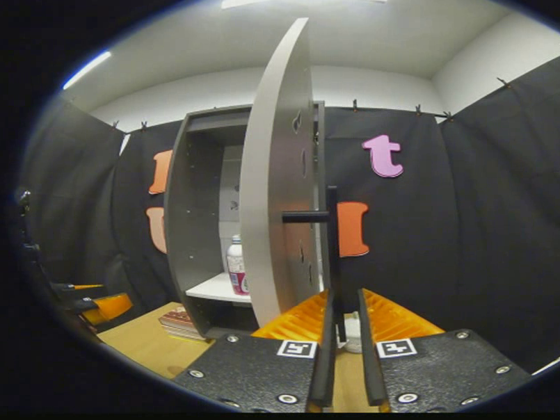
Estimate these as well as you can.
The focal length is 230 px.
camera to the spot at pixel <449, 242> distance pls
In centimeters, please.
about 80.0 cm
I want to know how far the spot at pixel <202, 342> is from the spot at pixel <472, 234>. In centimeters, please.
about 121.8 cm
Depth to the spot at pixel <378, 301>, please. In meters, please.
about 0.113 m
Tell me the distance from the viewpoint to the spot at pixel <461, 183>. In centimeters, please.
about 79.7 cm
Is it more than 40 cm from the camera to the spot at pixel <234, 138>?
yes
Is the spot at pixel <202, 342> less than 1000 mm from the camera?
yes
